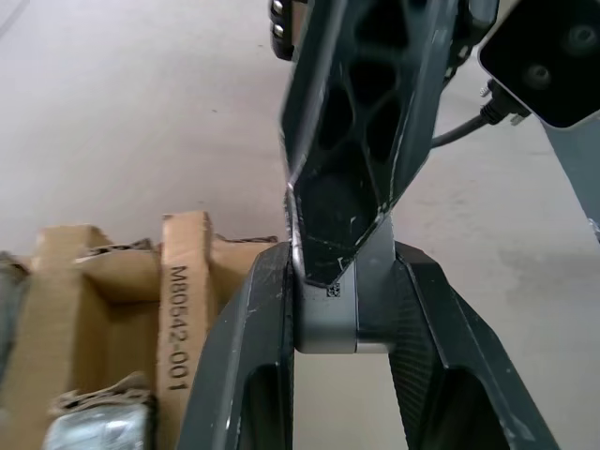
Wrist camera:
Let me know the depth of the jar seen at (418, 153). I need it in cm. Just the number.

Jar not found.

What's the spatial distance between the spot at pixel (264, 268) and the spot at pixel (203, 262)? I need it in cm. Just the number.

6.4

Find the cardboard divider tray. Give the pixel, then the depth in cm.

(183, 310), 12.9 centimeters

